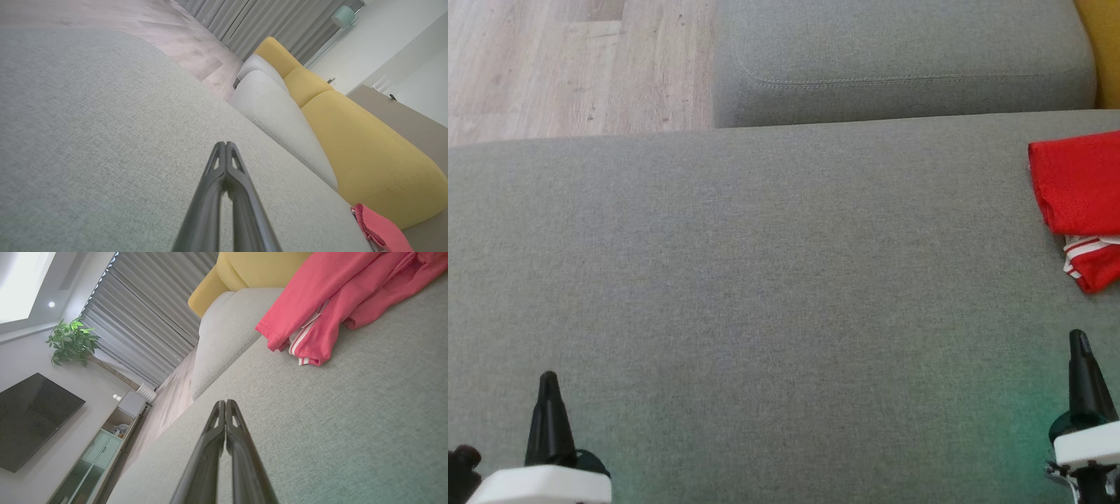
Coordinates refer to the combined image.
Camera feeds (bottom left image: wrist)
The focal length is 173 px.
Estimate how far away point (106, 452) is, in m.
2.014
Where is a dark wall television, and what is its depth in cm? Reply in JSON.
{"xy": [31, 420], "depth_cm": 183.3}
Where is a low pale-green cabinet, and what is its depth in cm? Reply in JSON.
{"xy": [105, 448], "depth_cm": 203.1}
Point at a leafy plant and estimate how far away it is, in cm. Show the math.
Position in the image: (71, 343)
Edges: (56, 364), (84, 326)
Size in pixels = sqrt((84 - 56)**2 + (364 - 326)**2) = 47 px
Real size ~ 75.0 cm
Depth = focal length * real size / size in pixels = 173 * 75.0 / 47 = 276.1 cm
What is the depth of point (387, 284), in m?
0.177
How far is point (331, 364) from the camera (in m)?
0.189
